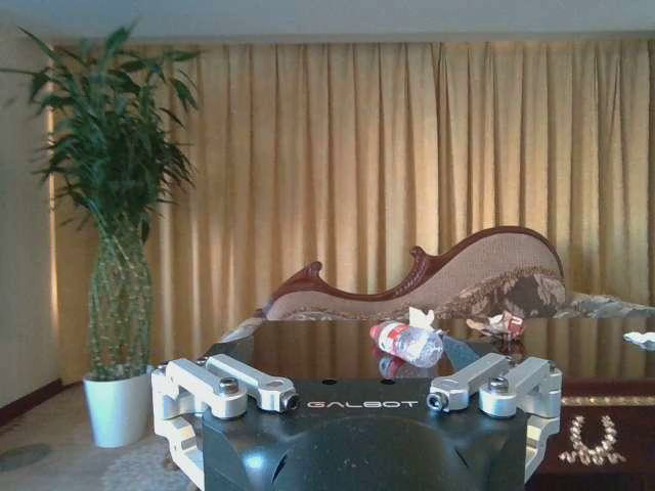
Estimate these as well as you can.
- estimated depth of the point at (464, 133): 2.77 meters
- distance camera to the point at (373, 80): 2.74 meters
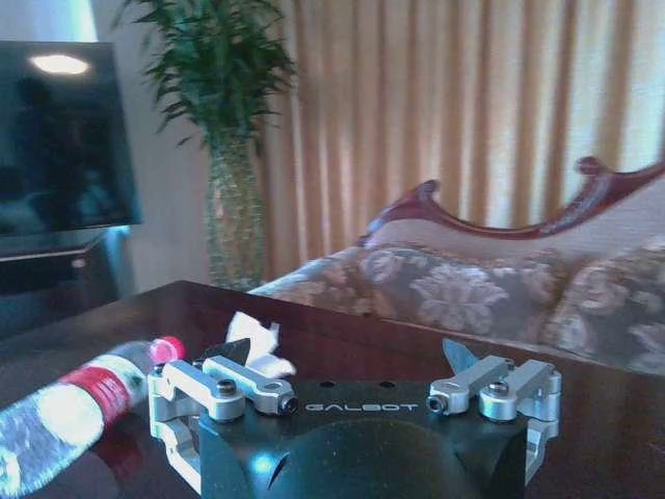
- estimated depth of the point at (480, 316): 1.37 meters
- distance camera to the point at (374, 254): 1.60 meters
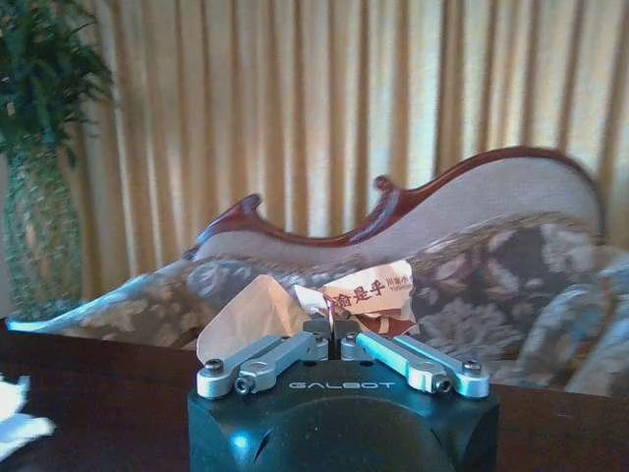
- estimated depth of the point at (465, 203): 1.45 meters
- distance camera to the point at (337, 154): 2.09 meters
